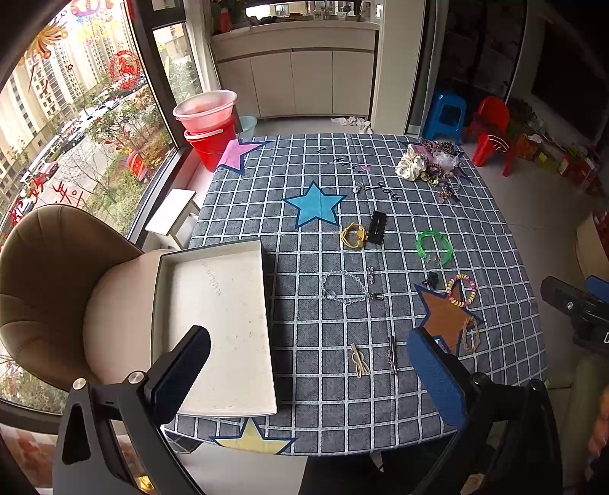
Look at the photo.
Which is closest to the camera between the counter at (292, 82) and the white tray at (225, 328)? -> It looks like the white tray is nearer.
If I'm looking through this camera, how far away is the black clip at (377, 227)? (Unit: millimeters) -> The black clip at (377, 227) sits about 445mm away.
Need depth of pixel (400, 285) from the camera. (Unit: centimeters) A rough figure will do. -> Looks like 39cm.
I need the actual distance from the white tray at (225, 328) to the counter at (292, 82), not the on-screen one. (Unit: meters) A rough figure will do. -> ~1.73m
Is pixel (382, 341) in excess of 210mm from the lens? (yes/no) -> yes
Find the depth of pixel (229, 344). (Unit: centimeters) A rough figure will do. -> I'd say 35cm.
